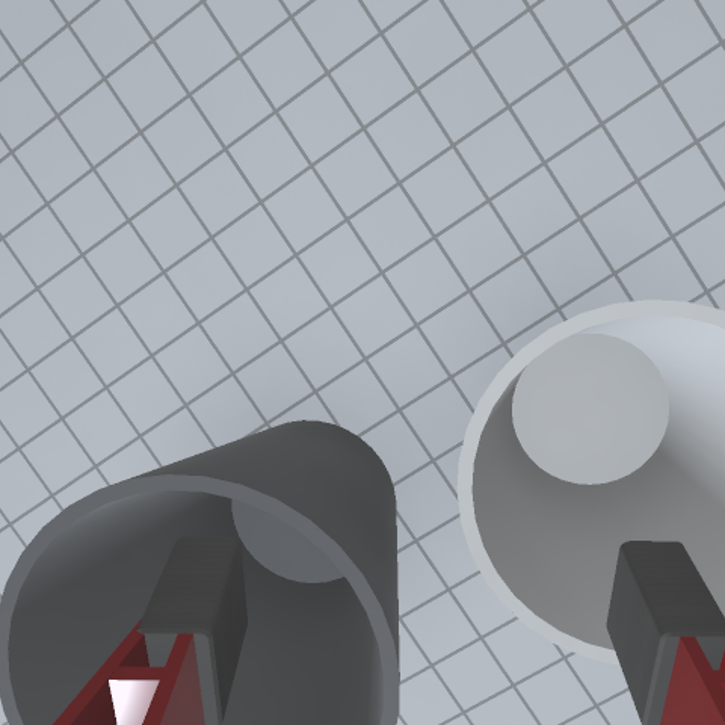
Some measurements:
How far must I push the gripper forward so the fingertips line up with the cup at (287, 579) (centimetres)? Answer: 9.1
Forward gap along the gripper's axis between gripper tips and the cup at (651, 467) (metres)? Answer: 0.085
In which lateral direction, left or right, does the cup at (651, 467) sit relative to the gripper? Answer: right
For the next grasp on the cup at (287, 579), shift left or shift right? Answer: left
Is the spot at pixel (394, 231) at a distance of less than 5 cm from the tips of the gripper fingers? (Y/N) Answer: N
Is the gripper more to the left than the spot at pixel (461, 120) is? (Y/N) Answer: Y
